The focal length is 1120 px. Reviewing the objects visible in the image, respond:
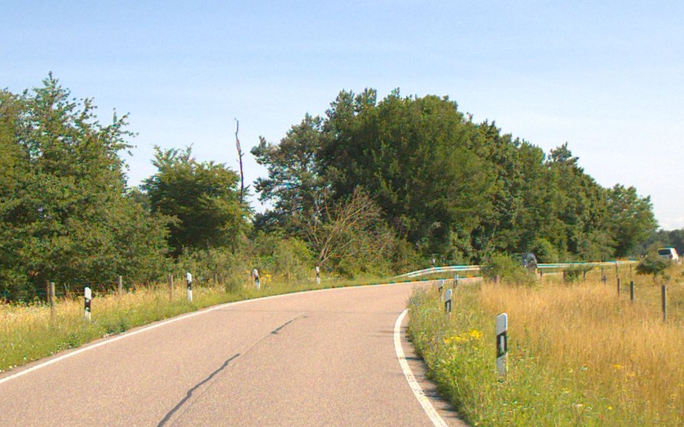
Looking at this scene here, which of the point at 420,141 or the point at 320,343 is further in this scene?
the point at 420,141

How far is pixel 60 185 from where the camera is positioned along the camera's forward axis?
4804cm

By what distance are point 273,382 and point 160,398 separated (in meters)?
2.19

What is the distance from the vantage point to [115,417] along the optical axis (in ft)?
36.1

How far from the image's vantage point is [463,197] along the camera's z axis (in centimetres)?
7908

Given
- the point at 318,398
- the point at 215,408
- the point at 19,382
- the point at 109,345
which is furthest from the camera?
the point at 109,345

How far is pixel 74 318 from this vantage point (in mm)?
22363

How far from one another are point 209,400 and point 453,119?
68718mm

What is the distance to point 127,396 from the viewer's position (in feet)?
41.4

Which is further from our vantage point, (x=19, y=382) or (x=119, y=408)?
(x=19, y=382)

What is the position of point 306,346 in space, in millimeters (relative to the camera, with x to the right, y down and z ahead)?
(-642, 2265, 19907)

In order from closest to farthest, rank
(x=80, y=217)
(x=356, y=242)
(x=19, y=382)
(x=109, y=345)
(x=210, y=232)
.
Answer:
(x=19, y=382) → (x=109, y=345) → (x=80, y=217) → (x=210, y=232) → (x=356, y=242)

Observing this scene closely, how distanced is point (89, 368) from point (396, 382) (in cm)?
466

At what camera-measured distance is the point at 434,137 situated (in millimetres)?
77288

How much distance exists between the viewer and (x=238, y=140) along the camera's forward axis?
60349 millimetres

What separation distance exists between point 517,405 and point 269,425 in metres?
2.32

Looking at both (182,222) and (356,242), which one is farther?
(356,242)

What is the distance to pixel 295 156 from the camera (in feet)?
262

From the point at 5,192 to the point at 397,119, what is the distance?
112ft

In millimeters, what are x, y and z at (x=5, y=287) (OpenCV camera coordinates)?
(-14987, 3115, 48864)

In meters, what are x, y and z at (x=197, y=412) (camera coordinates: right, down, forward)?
(-1.48, 1.93, 11.32)

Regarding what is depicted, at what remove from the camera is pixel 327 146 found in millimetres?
79309

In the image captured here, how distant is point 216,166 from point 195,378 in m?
45.6
